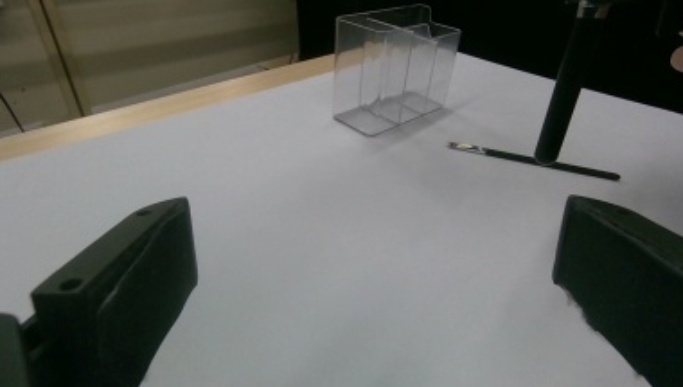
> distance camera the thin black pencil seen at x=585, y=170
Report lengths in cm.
35 cm
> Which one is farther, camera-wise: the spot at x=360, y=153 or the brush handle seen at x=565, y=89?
The spot at x=360, y=153
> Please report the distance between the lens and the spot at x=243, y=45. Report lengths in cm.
162 cm
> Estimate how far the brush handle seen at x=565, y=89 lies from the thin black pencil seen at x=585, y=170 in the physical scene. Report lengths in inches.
8 in
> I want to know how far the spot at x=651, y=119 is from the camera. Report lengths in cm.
45 cm
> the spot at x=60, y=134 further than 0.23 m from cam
Yes
